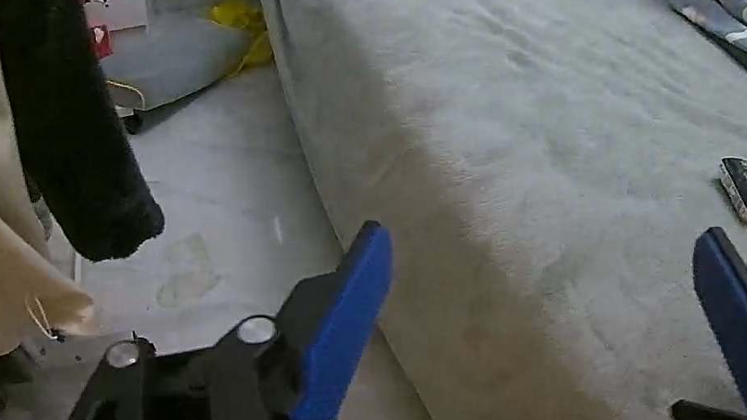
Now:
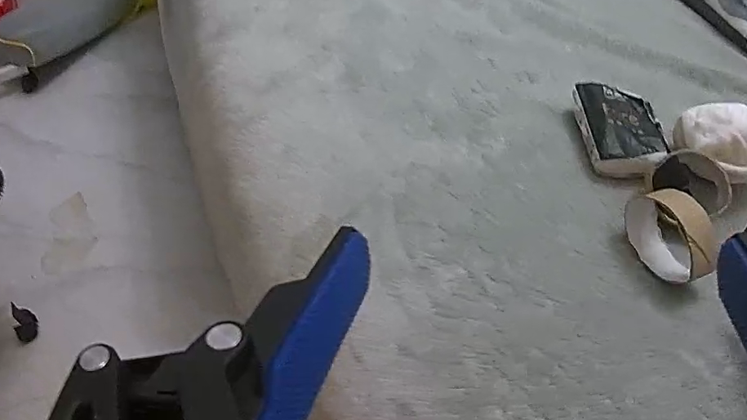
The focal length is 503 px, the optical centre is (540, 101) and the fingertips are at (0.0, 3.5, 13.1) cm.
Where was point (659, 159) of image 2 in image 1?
out of view
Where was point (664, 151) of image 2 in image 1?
out of view
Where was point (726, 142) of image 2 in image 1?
out of view
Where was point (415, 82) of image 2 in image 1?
[606, 156]
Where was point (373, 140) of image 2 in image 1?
[589, 199]
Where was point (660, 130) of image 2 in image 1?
out of view
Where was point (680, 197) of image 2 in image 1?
out of view
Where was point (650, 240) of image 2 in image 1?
out of view
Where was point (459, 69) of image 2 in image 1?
[634, 147]
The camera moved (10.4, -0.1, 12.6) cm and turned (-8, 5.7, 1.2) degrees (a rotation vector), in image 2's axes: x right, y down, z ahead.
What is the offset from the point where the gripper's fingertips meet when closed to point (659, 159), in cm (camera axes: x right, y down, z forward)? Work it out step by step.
Match in image 1: out of view, so can't triangulate
Estimated depth ≈ 31.0 cm
Right of the camera ≈ 7.5 cm
Down from the camera ≈ 3.7 cm
Offset = (right, down, depth) - fingertips = (7.5, 3.7, 31.0) - (0.0, 3.5, 13.1) = (7.5, 0.2, 17.9) cm
Would closing now pinch that exact spot? no
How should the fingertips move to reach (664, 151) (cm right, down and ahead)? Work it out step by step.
Match in image 1: out of view, so can't triangulate
Estimated depth ≈ 31.8 cm
Right of the camera ≈ 8.1 cm
Down from the camera ≈ 3.3 cm
Offset = (right, down, depth) - fingertips = (8.1, 3.3, 31.8) - (0.0, 3.5, 13.1) = (8.1, -0.2, 18.7) cm
Would closing now pinch that exact spot? no
